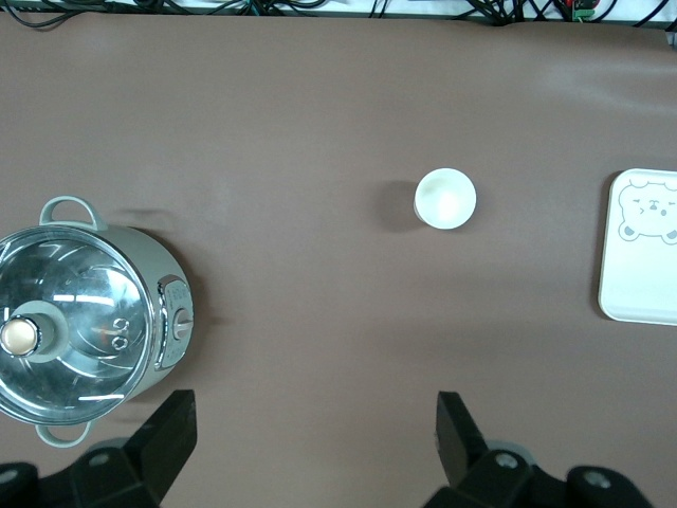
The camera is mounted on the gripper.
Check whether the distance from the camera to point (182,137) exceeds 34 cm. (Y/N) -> Y
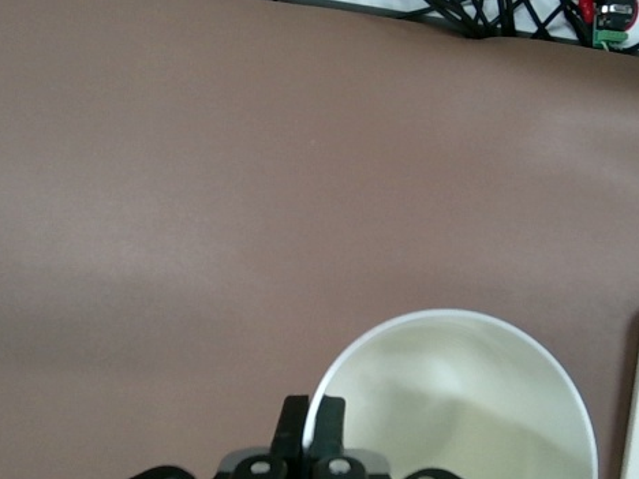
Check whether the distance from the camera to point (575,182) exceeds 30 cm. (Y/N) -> Y
